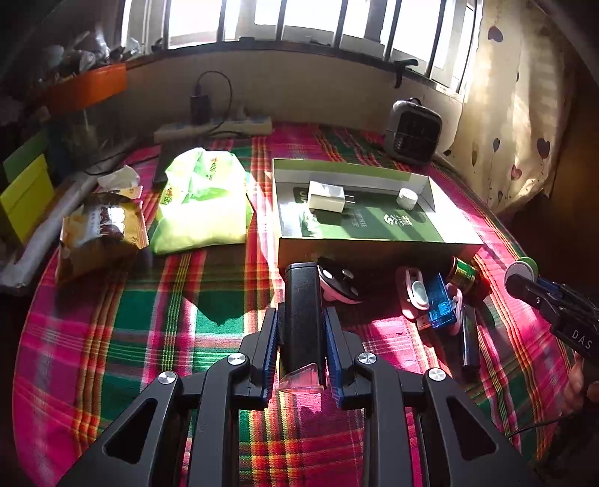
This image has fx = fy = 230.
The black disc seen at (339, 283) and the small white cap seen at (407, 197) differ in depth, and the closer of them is the black disc.
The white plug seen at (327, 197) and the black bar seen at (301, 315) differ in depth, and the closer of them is the black bar.
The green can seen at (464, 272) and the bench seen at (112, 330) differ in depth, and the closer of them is the bench.
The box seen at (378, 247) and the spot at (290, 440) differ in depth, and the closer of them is the spot at (290, 440).
